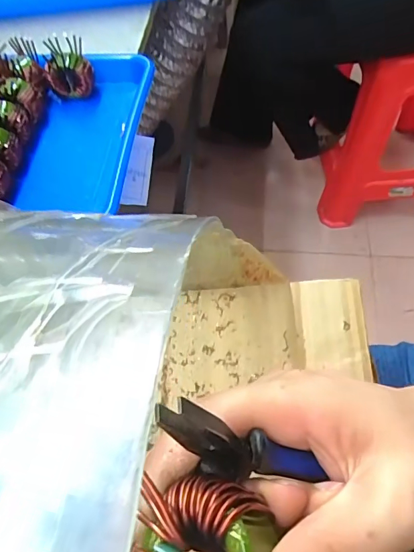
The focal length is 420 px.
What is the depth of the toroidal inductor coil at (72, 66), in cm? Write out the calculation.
Edge pixels: (73, 35), (73, 99)
Real span ≈ 7.1 cm
Apparent span = 99 - 35 = 64 px
Distance = focal length * real span / apparent span = 420 * 7.1 / 64 = 46.6 cm
